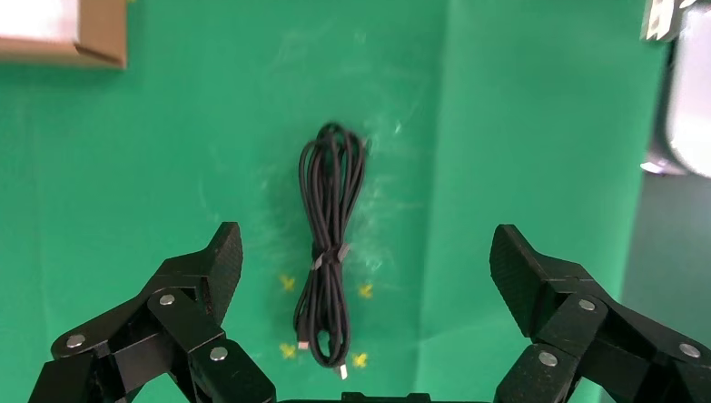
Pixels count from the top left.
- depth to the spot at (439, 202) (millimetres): 298
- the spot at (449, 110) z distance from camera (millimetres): 292
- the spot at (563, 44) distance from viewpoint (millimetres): 286
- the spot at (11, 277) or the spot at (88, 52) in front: spot at (88, 52)
